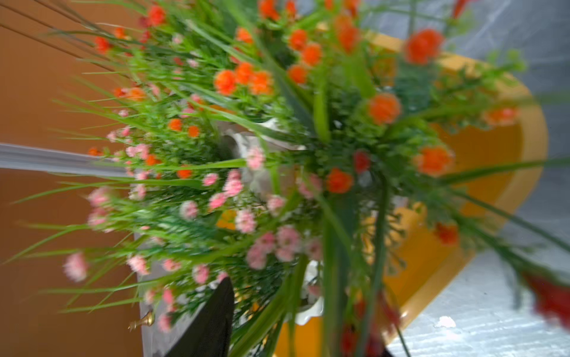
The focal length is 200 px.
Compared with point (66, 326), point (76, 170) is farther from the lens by 16.8 cm.
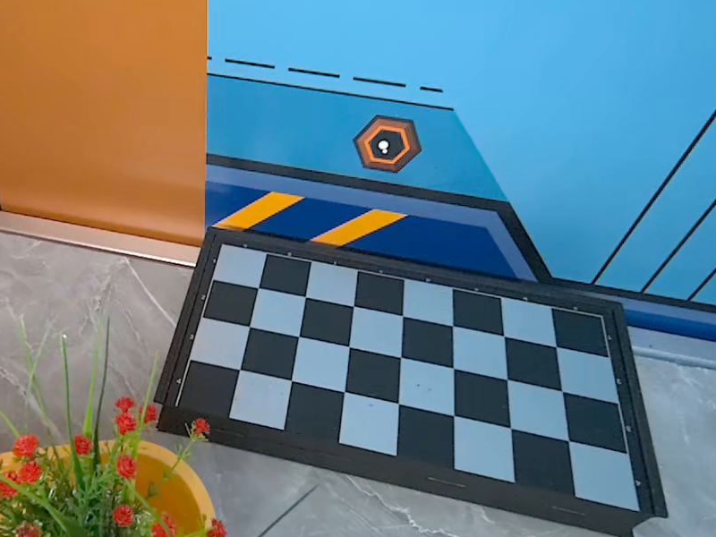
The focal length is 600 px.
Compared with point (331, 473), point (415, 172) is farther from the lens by 7.7 cm.
